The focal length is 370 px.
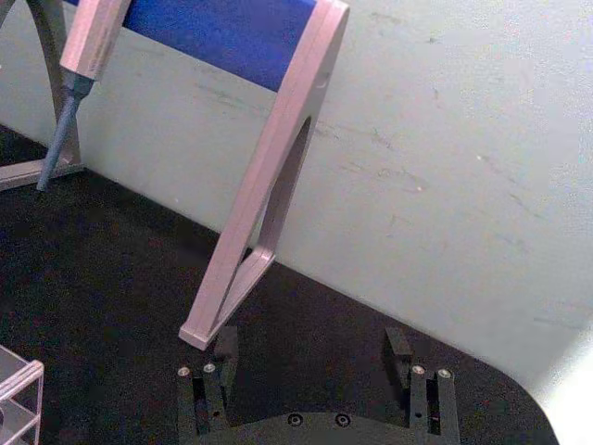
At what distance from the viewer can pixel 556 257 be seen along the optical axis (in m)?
0.365

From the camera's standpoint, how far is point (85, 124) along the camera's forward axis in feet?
1.525

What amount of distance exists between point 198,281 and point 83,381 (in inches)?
5.54

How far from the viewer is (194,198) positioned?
18.09 inches

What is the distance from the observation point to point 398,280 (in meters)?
0.419

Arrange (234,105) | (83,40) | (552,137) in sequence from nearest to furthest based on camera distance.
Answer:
1. (83,40)
2. (552,137)
3. (234,105)

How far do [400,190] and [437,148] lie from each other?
0.055 m

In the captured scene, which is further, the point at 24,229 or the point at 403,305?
the point at 403,305

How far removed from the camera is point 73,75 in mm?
263

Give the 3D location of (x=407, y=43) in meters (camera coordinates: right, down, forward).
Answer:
(0.105, -0.167, 0.337)

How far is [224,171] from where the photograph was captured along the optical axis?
1.425 feet

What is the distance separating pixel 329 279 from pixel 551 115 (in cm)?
27.7

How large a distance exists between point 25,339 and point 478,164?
407 mm

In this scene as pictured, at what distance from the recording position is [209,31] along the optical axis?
10.40 inches

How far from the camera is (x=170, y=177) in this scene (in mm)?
458

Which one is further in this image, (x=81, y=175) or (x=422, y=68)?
(x=81, y=175)

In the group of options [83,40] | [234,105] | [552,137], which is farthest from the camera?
[234,105]

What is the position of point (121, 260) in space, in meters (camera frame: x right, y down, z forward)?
(-0.167, 0.037, 0.352)

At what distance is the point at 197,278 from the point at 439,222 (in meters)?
0.258

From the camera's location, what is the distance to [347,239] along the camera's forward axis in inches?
16.51

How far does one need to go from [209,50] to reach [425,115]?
210 mm

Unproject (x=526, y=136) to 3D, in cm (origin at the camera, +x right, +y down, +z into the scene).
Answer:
(21.6, -8.0, 33.7)
